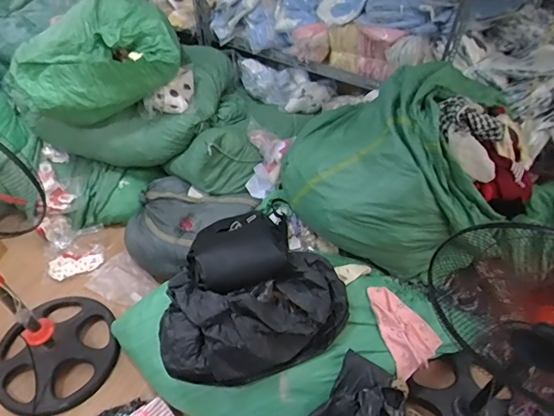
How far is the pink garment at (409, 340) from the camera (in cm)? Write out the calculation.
Edge pixels: (371, 287), (407, 380)
Physical span: about 34.9 cm
Span in pixels = sqrt((407 - 371)^2 + (380 - 287)^2) = 100 px
Focal length: about 440 px
Depth = focal length * physical span / span in pixels = 440 * 34.9 / 100 = 153.6 cm
